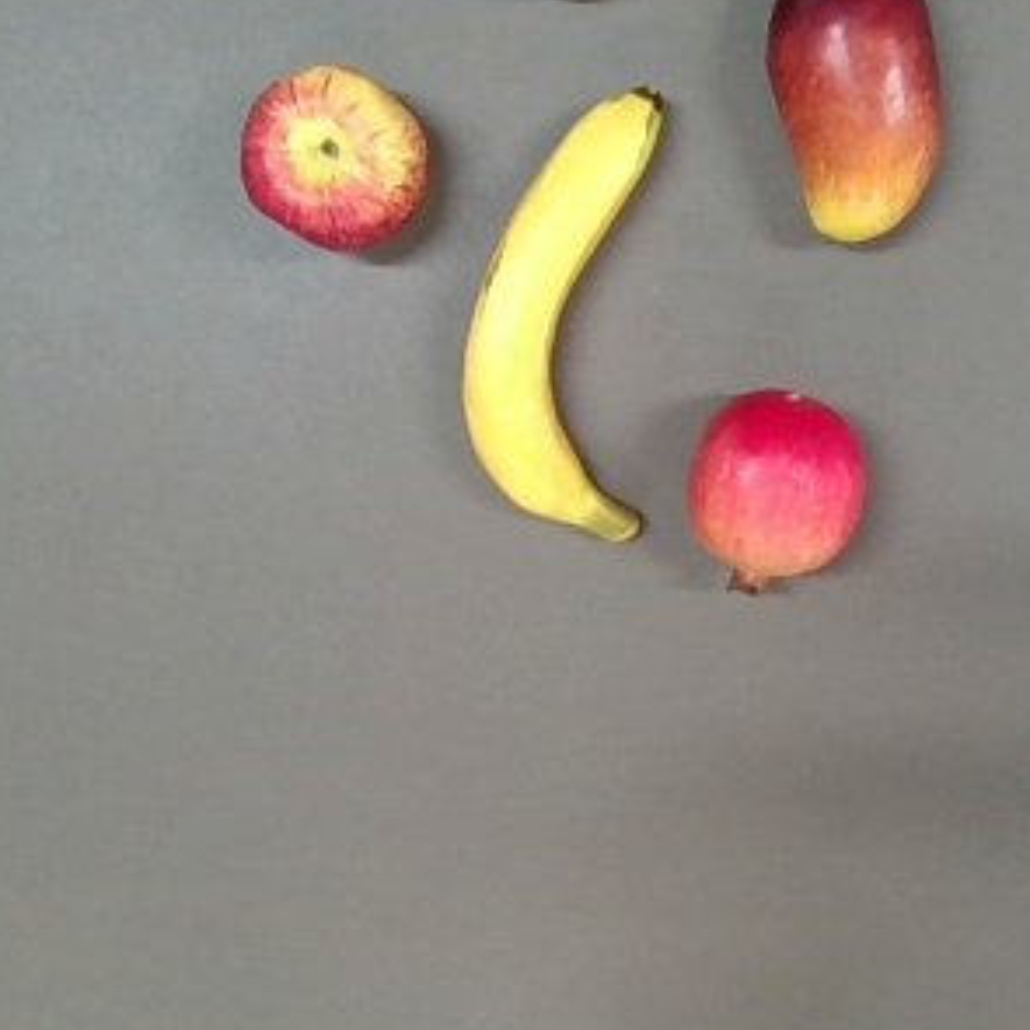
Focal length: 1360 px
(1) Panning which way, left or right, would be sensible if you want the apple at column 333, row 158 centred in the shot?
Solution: left
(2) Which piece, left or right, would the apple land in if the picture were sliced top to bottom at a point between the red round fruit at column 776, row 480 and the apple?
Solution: left
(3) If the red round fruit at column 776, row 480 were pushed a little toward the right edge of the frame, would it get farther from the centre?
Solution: yes
